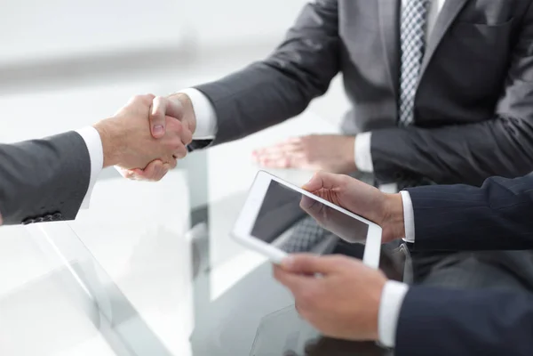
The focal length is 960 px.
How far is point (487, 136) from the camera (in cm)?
166.9
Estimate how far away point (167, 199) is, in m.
1.70
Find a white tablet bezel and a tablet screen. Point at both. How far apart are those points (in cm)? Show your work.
White tablet bezel: pixel (277, 253), depth ≈ 123.0 cm
Tablet screen: pixel (303, 222), depth ≈ 135.9 cm
Offset across the image ≈ 5.0 cm
Depth offset = 135.9 − 123.0 = 12.9 cm
Distance = √(offset across the image² + depth offset²) = √(5.0² + 12.9²) = 13.8 cm
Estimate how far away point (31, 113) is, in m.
2.02
